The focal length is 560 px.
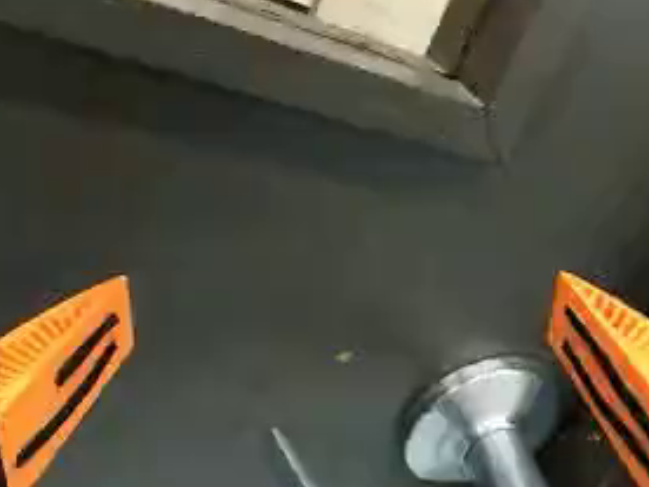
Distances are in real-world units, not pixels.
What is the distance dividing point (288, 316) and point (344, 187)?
0.207ft

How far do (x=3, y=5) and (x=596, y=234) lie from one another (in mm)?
246

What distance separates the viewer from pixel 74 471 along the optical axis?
0.26 m

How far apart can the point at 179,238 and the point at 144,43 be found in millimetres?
75

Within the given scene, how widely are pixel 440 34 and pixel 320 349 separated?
0.14m

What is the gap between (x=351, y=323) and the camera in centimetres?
25.2

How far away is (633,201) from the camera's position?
0.821 ft

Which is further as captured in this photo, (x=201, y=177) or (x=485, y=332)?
(x=485, y=332)

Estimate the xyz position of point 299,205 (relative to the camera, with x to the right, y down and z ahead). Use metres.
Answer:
(-0.009, -0.015, 0.211)

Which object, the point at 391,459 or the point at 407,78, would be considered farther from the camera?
the point at 391,459

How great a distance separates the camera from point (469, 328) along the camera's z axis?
0.27 metres

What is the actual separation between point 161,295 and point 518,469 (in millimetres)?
184

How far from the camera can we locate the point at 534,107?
210 millimetres

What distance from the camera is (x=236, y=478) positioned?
29.1cm

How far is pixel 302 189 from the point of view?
0.680 feet

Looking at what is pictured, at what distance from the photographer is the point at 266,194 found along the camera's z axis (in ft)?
0.67

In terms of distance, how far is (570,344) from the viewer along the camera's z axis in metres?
0.18

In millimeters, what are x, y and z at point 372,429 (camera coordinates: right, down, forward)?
(25, 91, 297)

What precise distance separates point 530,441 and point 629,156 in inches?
6.22

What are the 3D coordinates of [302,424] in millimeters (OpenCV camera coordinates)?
(-10, 84, 282)

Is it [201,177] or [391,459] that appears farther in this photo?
[391,459]
